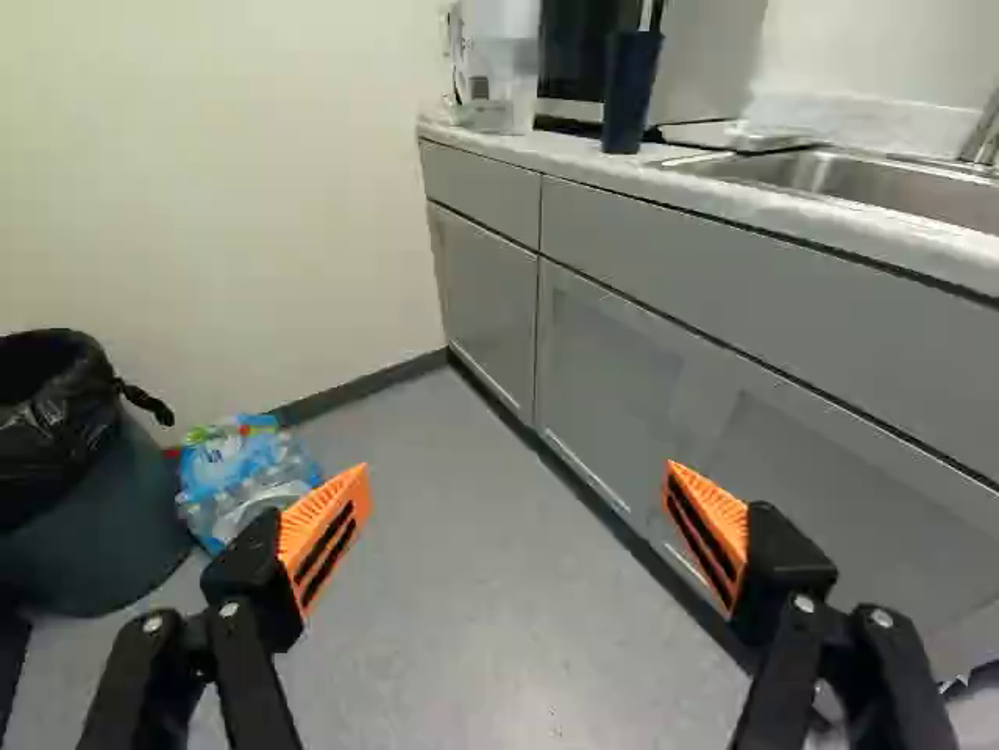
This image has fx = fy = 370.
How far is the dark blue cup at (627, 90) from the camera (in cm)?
61.7
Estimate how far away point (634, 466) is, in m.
0.852
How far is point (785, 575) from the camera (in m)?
0.106
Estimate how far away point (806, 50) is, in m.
0.786
